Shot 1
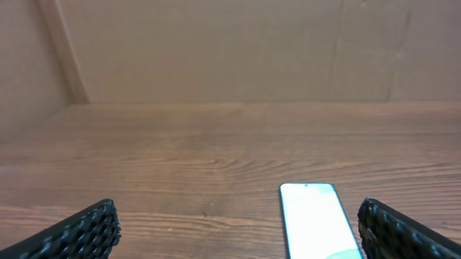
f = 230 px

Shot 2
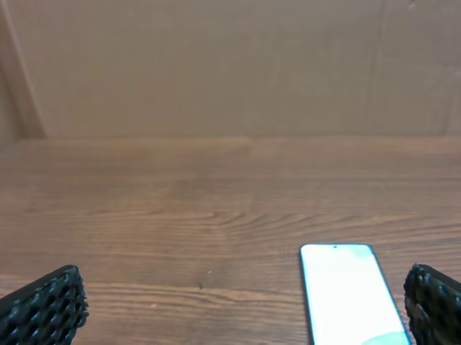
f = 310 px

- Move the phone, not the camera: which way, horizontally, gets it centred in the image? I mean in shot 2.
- Left.
